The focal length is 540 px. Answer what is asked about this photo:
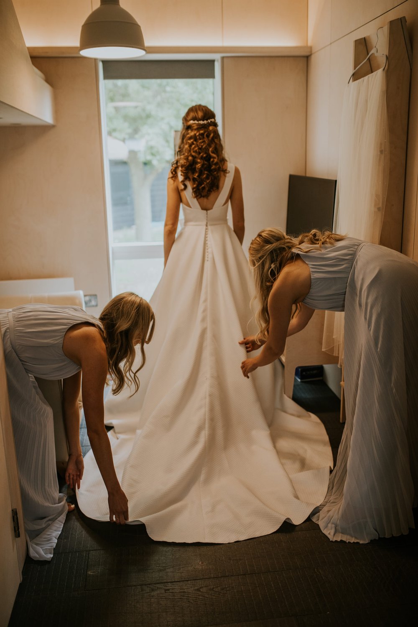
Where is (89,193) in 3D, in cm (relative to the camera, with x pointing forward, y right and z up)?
(421, -94, 95)

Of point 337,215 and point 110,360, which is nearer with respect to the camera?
point 110,360

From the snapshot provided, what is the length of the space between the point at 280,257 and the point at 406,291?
536mm

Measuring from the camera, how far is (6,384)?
1.95 meters

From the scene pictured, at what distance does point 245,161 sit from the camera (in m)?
4.28

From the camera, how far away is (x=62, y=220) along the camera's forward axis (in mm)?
4234

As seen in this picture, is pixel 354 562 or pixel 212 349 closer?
pixel 354 562

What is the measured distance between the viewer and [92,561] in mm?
2088

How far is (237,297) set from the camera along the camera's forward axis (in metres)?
3.05

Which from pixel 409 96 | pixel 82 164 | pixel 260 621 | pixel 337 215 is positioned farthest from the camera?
pixel 82 164

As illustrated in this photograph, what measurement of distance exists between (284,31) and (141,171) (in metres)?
1.58

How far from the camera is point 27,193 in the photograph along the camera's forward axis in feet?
13.6

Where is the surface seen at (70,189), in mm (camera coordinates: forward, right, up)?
(4188, -1084, 973)

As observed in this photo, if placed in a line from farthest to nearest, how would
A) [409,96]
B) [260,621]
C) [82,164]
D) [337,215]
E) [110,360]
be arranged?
[82,164]
[337,215]
[409,96]
[110,360]
[260,621]

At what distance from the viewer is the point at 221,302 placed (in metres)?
2.97

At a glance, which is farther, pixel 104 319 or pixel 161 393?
pixel 161 393

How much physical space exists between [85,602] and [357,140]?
2.41 meters

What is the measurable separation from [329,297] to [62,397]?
1280 mm

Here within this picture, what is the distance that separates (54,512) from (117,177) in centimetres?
308

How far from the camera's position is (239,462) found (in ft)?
8.54

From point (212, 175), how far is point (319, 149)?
1.24 meters

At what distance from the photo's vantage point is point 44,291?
4.22m

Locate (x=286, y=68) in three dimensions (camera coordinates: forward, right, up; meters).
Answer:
(4.13, 0.60, 1.89)
